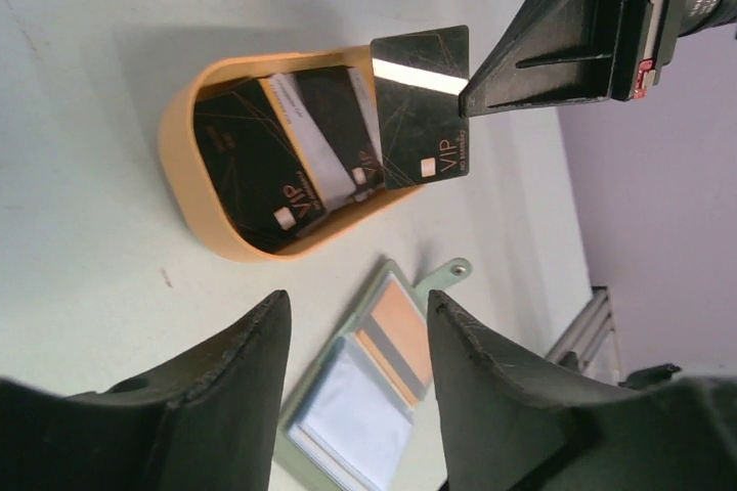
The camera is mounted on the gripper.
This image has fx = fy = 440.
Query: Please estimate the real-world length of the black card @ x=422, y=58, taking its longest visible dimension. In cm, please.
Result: 8.2
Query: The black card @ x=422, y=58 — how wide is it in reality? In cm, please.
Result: 4.6
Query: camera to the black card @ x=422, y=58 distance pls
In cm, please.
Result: 23.2
